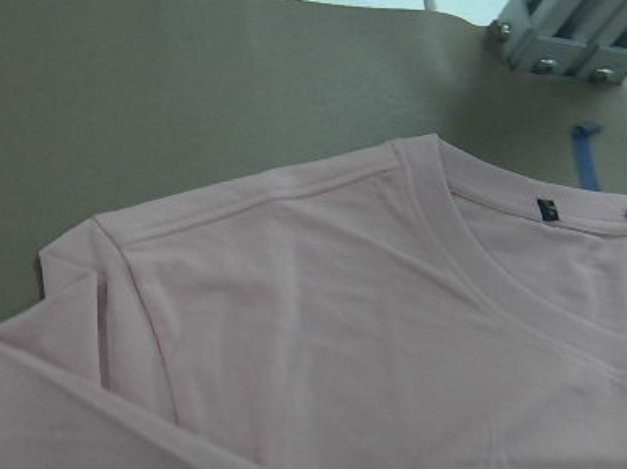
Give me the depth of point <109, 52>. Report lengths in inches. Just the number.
12.2
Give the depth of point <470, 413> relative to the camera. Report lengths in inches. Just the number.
10.8
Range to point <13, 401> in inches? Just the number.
9.0
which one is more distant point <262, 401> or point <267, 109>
point <267, 109>
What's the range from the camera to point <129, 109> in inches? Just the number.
11.8
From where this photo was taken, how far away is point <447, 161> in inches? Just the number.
13.2
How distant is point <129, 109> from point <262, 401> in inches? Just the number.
5.0
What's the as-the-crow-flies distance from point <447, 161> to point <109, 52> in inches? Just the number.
5.9
